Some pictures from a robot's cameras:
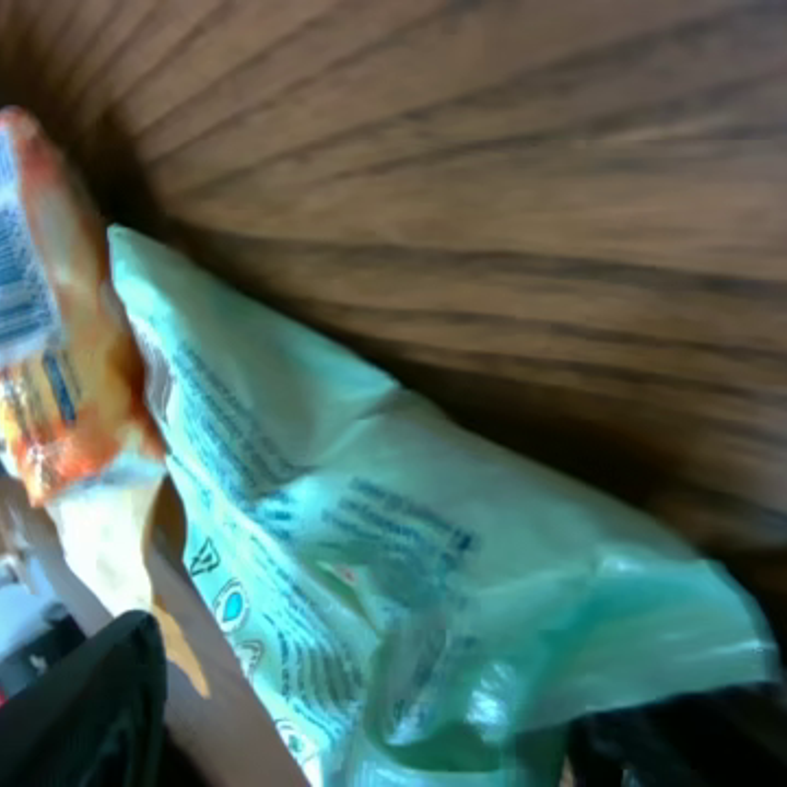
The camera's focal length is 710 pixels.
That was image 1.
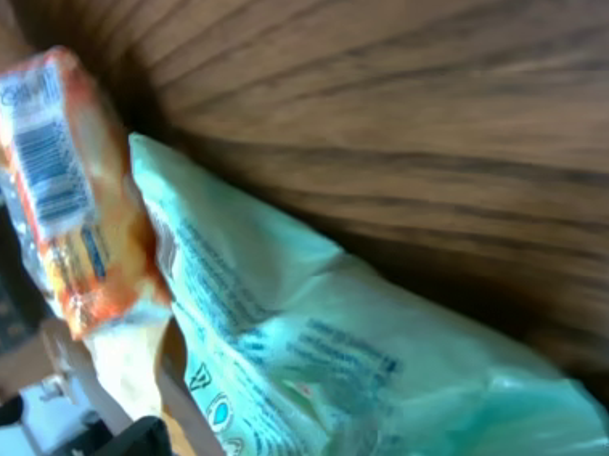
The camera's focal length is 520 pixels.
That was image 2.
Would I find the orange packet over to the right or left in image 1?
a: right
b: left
b
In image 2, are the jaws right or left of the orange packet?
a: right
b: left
a
